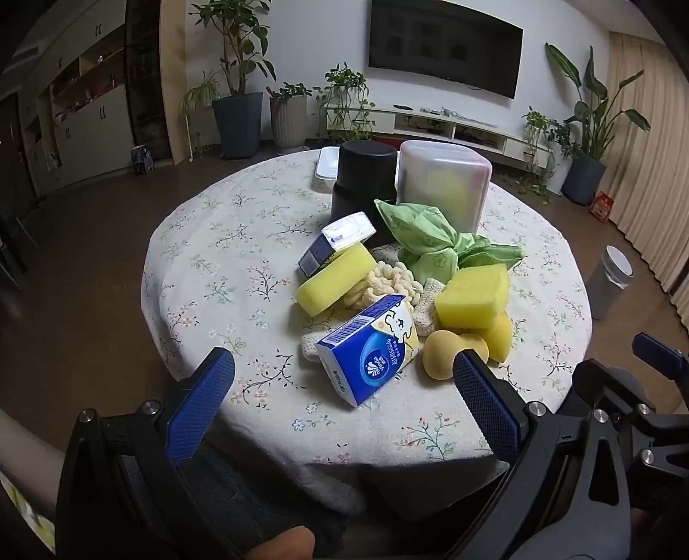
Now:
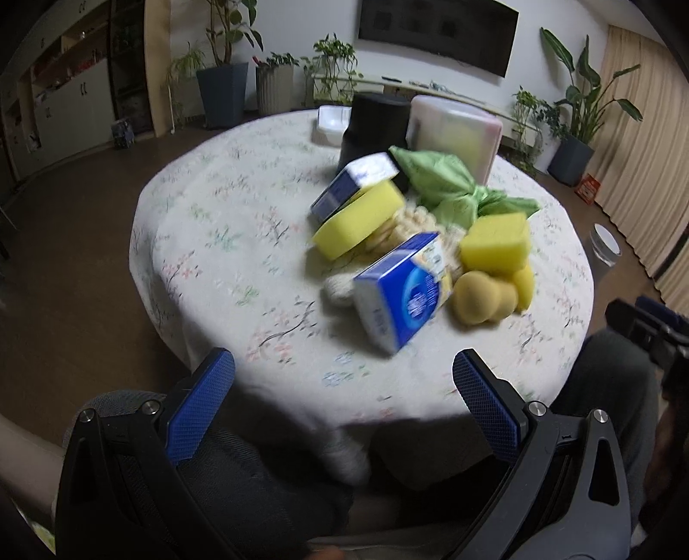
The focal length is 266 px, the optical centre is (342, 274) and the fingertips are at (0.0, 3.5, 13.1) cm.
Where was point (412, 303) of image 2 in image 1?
[371, 364]
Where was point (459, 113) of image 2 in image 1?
[445, 160]
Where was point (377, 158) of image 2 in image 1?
[355, 218]
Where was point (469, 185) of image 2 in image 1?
[450, 237]
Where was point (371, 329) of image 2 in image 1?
[335, 385]
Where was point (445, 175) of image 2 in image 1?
[425, 228]
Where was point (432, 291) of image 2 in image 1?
[395, 352]
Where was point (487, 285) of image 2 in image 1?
[453, 344]
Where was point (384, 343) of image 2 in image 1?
[346, 398]
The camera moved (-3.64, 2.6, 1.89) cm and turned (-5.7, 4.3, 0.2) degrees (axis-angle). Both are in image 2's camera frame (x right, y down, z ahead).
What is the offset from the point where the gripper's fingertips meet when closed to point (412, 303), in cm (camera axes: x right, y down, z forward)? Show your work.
Same point in image 1: (371, 364)
Lens distortion: small
With the camera's turn undone = (371, 364) rotated by (5.7, -4.3, -0.2) degrees = (351, 335)
Disparity in x = 351 - 412 = -61 px
Pixels from centre = 351 - 342 = 9 px
Depth = (focal length · move right - pixels from centre · move ahead) / disparity = (266 · (-3.64) - 9 · 1.89) / (-61) = (-968.24 - 17.01) / (-61) = -985.25 / (-61) = 16.2 cm
Right of the camera ≈ 4.4 cm
Down from the camera ≈ 1.8 cm
Offset = (right, down, depth) - fingertips = (4.4, 1.8, 16.2) - (0.0, 3.5, 13.1) = (4.4, -1.7, 3.1) cm
Between the fingers? no
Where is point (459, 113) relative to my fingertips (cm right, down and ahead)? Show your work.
Same point in image 1: (445, 160)
Lens distortion: too large to triangulate
Estimated depth ≈ 22.9 cm
Right of the camera ≈ 12.7 cm
Down from the camera ≈ -17.4 cm
Offset = (right, down, depth) - fingertips = (12.7, -17.4, 22.9) - (0.0, 3.5, 13.1) = (12.7, -20.9, 9.8) cm
Between the fingers? no
